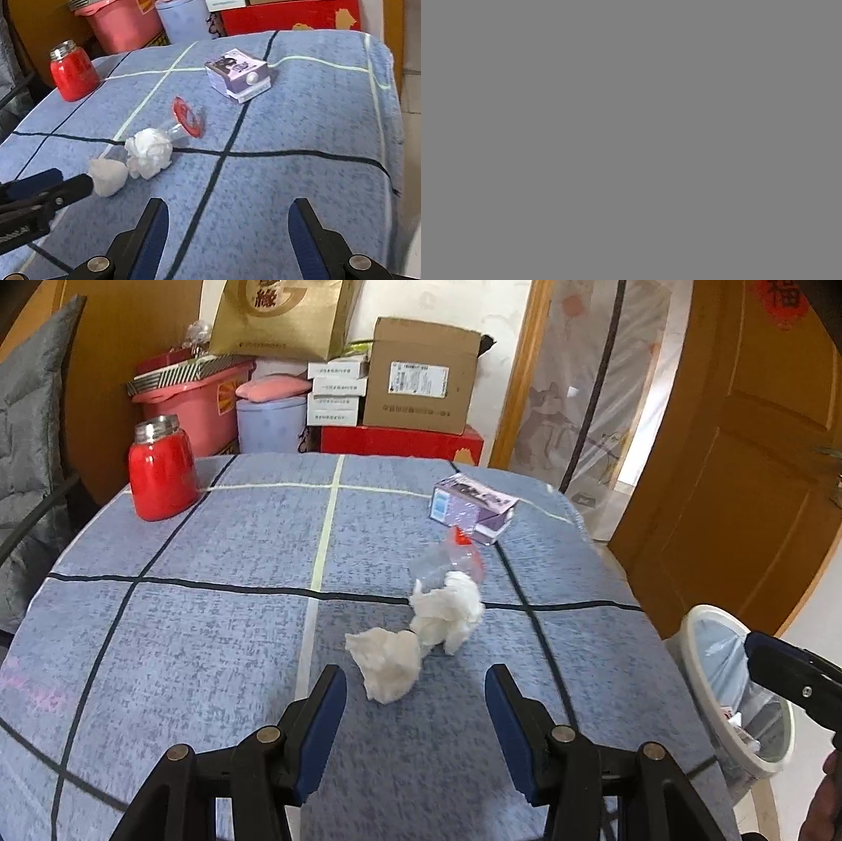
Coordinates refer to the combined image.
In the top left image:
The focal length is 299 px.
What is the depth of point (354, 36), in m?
0.41
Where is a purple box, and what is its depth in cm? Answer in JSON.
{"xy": [239, 76], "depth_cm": 32.7}
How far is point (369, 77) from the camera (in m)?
0.34
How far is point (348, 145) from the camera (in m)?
0.25
